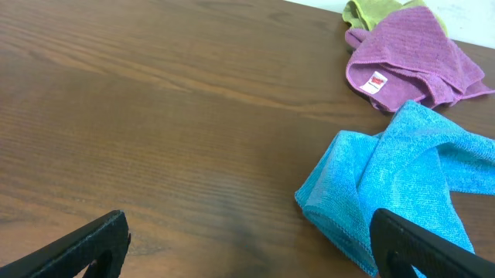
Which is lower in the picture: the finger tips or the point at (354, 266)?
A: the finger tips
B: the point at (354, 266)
B
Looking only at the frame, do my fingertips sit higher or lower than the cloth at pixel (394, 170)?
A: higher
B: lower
B
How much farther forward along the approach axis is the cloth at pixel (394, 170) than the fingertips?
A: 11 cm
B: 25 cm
A
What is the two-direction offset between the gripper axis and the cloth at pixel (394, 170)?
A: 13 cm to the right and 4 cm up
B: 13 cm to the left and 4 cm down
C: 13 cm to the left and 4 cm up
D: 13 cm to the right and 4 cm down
D
